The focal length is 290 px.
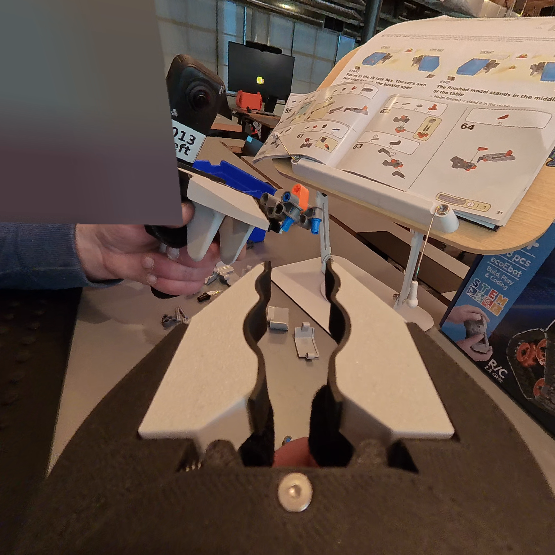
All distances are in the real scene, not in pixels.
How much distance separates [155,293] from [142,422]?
0.827ft

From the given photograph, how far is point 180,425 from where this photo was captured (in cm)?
6.4

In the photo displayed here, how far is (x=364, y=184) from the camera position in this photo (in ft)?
0.999

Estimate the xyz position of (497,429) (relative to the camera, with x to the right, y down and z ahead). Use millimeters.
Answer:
(48, 33, 58)

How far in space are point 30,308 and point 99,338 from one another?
0.244 feet

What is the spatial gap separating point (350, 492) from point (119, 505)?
0.038 metres

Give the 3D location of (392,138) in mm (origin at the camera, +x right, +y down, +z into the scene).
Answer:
(129, -154, 322)

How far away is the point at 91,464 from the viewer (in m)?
0.058

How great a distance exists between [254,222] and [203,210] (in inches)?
1.92

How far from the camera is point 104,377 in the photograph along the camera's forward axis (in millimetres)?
281

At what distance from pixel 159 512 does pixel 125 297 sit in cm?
37.5

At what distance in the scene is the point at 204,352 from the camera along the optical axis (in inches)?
3.26

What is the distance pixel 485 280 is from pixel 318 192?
23.3 centimetres

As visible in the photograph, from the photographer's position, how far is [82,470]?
2.23 inches

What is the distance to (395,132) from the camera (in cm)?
32.4

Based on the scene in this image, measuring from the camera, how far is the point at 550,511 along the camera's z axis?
0.045 meters

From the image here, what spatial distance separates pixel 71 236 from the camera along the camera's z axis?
0.929 feet

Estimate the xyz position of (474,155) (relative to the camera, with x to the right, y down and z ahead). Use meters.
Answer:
(0.193, -0.119, 0.275)
